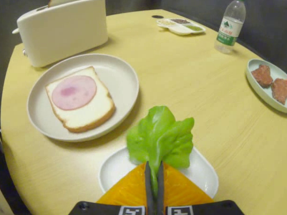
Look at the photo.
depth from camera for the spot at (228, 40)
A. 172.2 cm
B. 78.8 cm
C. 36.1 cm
C
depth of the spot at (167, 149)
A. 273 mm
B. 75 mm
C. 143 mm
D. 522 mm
C
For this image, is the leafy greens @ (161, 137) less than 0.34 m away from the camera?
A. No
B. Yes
B
